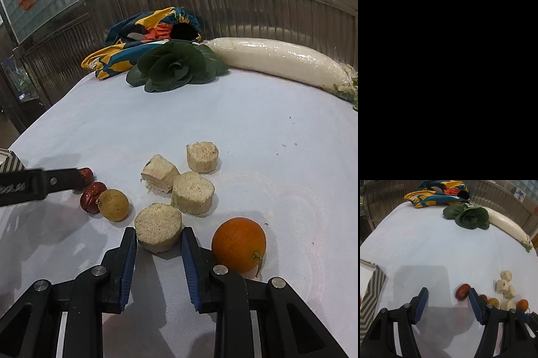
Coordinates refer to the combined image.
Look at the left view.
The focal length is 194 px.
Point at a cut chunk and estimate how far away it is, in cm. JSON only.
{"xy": [158, 224], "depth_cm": 11.6}
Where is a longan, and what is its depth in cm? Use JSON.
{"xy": [113, 204], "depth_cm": 13.9}
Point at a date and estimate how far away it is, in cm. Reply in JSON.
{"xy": [91, 200], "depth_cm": 15.1}
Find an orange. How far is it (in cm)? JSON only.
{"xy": [238, 244], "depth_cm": 9.0}
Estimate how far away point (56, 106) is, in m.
0.393
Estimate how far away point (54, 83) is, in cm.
86.3
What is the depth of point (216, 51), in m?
0.283
